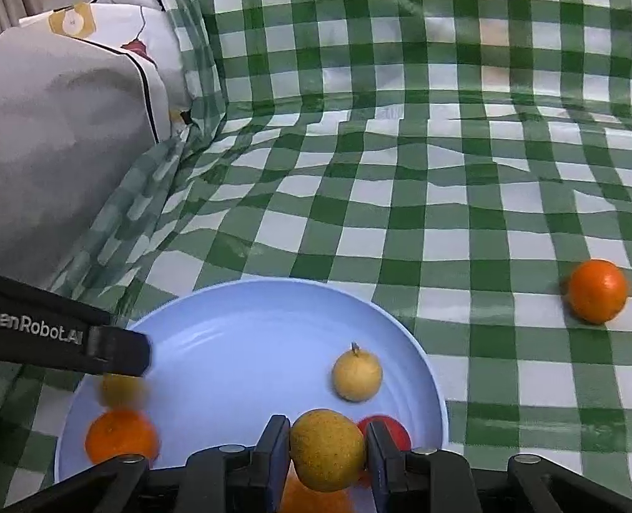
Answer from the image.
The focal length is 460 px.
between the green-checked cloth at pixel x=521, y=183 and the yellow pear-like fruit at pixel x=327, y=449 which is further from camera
The green-checked cloth
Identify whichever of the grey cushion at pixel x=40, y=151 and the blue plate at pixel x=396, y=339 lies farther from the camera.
The grey cushion
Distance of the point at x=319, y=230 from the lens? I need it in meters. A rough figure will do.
Approximately 0.35 m
